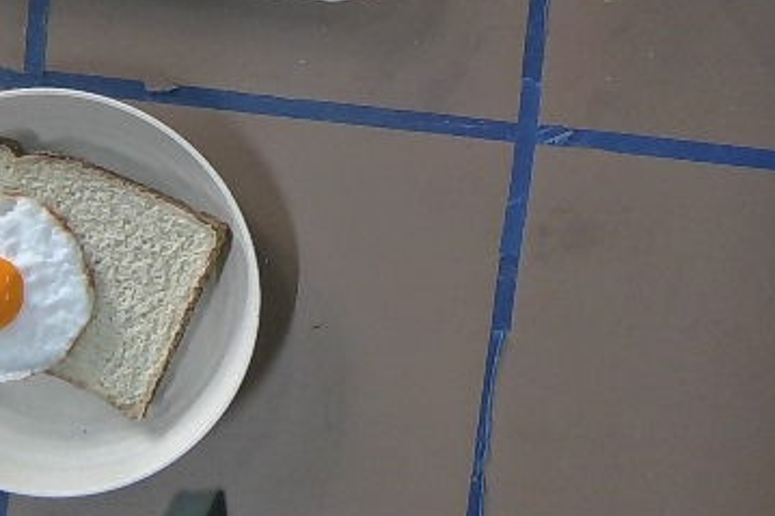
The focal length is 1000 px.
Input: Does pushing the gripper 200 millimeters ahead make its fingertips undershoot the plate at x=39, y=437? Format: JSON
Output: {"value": true}
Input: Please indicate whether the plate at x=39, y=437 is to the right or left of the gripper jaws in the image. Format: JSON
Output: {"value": "left"}
